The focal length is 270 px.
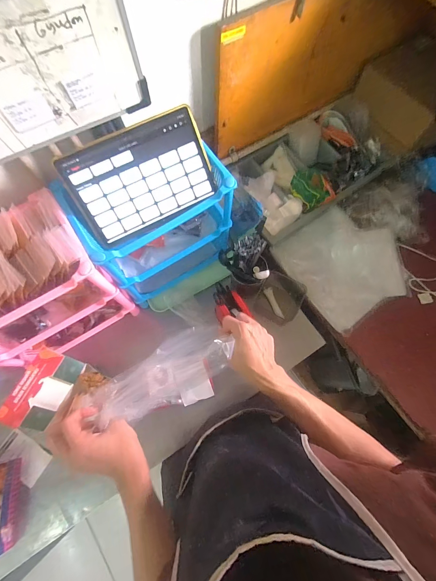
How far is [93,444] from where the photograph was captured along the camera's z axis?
37.3 cm

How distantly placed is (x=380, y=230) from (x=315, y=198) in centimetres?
23.3

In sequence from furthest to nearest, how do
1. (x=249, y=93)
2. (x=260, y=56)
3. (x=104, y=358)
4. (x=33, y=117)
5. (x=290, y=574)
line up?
(x=104, y=358) > (x=249, y=93) > (x=260, y=56) > (x=33, y=117) > (x=290, y=574)

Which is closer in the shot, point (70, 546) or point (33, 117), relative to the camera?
point (33, 117)

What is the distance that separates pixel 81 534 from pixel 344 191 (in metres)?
2.103

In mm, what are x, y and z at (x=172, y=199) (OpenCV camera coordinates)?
(-90, -181, 533)

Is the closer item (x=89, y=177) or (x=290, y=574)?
(x=290, y=574)

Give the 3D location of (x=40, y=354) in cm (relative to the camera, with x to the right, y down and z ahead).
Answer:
(-41.9, 15.3, 63.1)

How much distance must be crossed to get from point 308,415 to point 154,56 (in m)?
0.686

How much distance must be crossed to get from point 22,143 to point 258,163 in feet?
2.002

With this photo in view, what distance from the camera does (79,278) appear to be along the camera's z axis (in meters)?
0.463

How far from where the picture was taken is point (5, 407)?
1.955 ft

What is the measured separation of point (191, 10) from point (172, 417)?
86.7 cm

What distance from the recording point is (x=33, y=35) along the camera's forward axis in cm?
35.8

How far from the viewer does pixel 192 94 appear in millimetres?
604

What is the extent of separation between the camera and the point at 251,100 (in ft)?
2.266

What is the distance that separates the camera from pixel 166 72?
536 millimetres

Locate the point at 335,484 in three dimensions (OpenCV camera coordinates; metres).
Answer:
(0.105, 0.173, 0.236)

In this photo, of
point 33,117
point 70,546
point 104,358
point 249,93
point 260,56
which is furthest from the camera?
point 70,546

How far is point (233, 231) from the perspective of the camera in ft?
2.480

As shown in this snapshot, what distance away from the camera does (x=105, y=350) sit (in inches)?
34.35

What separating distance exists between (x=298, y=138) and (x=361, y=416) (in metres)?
1.100

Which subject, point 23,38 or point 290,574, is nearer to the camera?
point 290,574
